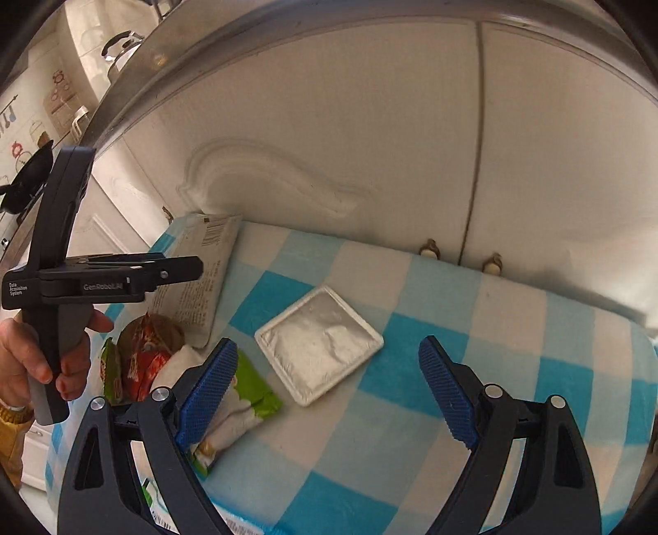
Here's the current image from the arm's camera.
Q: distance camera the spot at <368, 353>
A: Seen from the camera, the spot at <368, 353> lies at a depth of 15.2 centimetres.
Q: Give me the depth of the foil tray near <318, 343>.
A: Seen from the camera, the foil tray near <318, 343> lies at a depth of 16.3 centimetres.
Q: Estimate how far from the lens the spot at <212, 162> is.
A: The distance from the camera to the spot at <212, 162> comes out to 23.9 centimetres.
